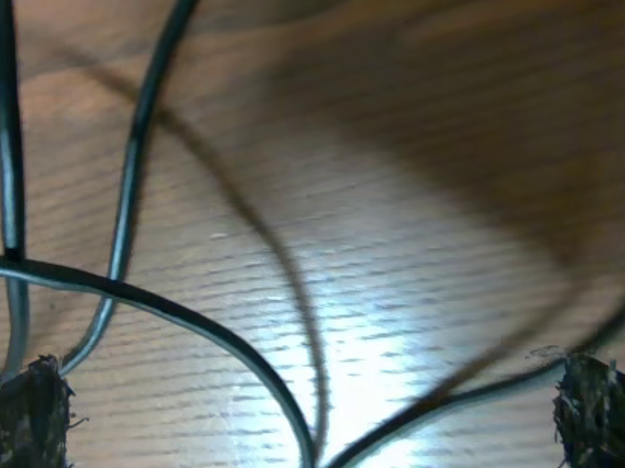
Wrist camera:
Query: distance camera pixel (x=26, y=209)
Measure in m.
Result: 0.157
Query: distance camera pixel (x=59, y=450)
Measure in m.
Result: 0.094
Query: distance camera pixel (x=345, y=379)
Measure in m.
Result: 0.146
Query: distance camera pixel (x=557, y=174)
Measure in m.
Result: 0.122
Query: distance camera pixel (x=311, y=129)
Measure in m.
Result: 0.132
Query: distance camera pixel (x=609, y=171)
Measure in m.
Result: 0.119
